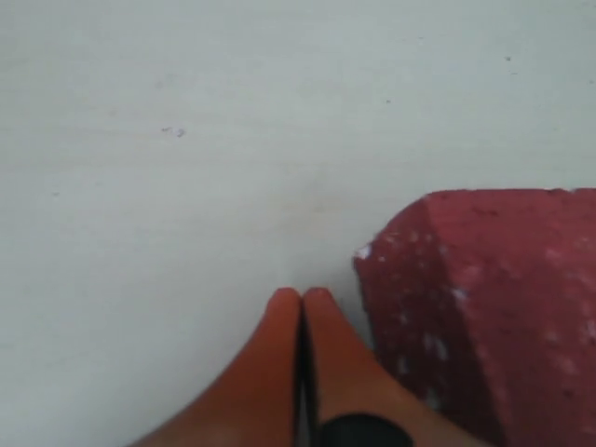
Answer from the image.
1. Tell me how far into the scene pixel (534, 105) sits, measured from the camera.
I'd estimate 20.3 centimetres.
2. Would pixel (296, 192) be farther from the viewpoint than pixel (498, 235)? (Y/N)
Y
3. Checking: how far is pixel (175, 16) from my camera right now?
That's 16.9 centimetres.
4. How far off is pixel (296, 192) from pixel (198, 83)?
The distance is about 5.2 centimetres.
